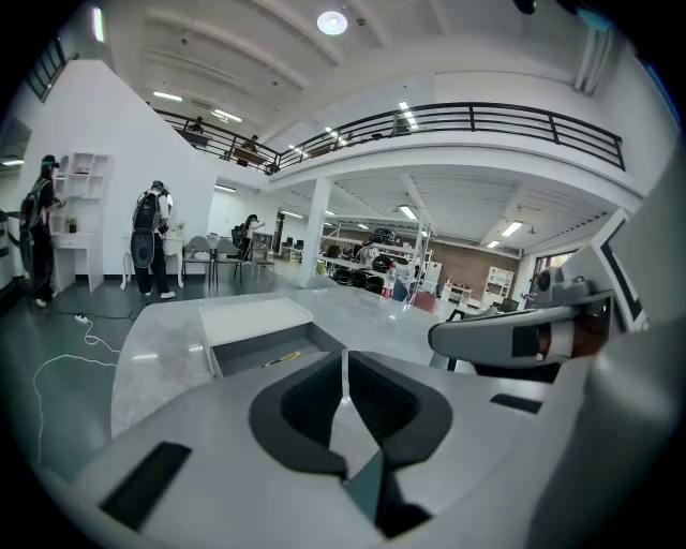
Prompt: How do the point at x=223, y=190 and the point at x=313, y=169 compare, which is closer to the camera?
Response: point at x=313, y=169

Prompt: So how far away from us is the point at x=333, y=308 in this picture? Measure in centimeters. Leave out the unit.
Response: 71

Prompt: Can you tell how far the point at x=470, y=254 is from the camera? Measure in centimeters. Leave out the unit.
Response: 460

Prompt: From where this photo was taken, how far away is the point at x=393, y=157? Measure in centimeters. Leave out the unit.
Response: 203

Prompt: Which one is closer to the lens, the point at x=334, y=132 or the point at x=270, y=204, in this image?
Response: point at x=334, y=132

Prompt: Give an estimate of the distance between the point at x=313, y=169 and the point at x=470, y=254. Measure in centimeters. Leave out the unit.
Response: 537

